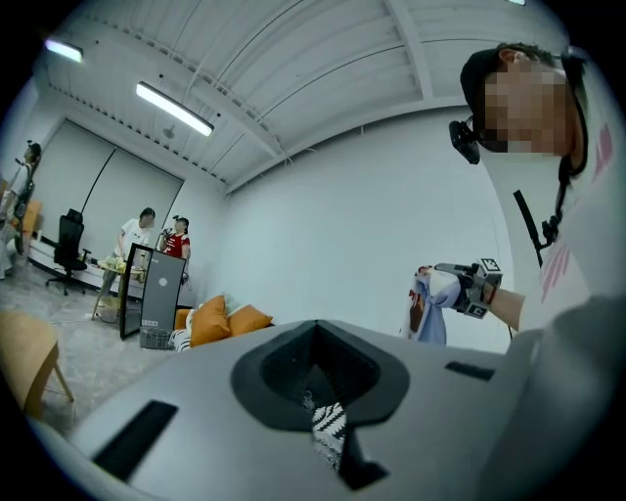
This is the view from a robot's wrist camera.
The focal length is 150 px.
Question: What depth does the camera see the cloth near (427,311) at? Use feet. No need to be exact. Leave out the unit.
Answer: 1

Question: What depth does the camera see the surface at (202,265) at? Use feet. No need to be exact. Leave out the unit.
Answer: 8

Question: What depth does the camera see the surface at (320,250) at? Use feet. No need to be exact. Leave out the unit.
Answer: 4

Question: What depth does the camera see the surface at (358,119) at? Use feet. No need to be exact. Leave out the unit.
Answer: 4

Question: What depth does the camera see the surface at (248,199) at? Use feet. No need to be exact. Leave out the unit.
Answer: 7

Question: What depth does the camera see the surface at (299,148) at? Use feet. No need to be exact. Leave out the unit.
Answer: 5

